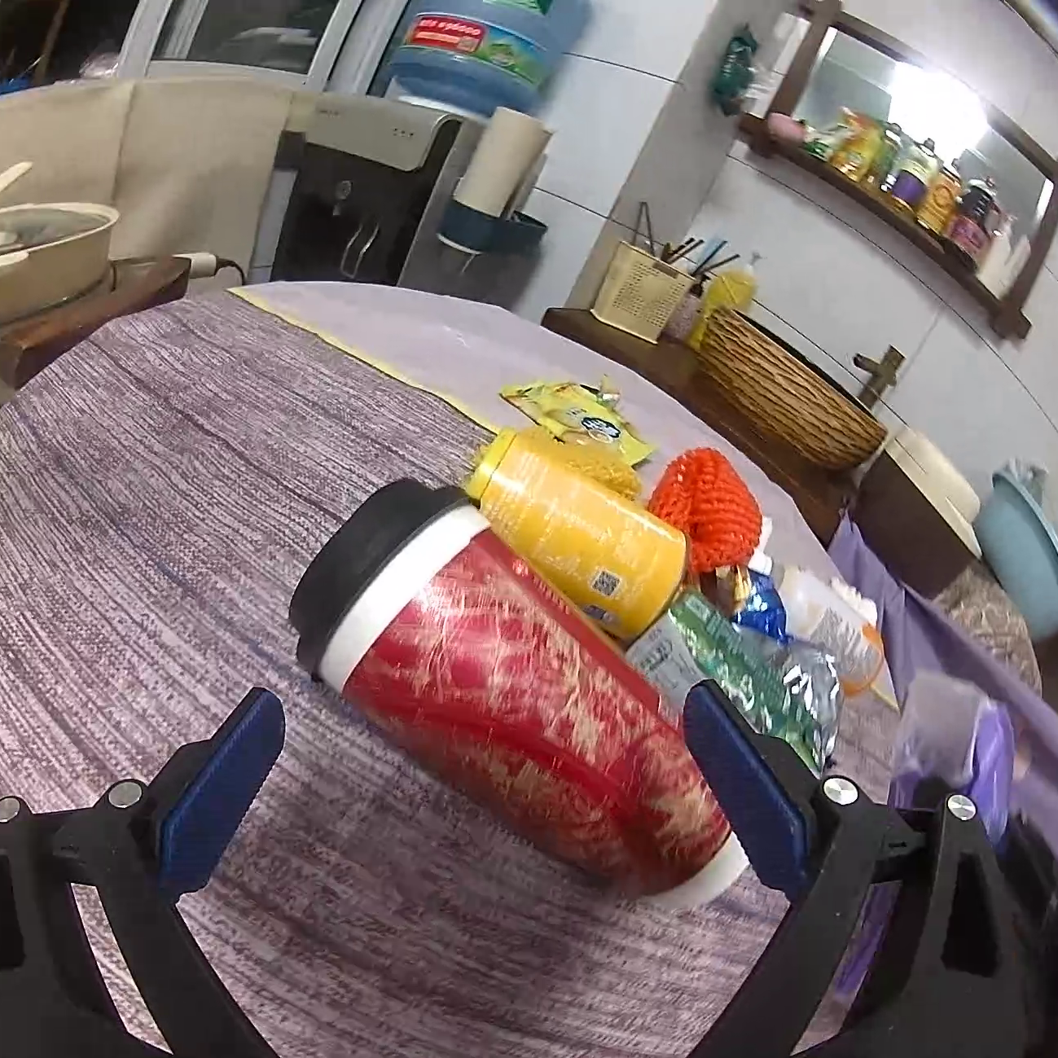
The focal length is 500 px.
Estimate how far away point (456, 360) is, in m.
0.437
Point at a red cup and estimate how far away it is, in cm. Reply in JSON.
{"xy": [417, 616], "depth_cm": 14.0}
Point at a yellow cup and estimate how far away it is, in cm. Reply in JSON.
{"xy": [603, 549], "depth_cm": 22.9}
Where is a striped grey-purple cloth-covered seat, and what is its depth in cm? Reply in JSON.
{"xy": [118, 546], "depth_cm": 18.7}
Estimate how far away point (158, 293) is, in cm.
33.9
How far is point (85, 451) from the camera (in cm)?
21.1
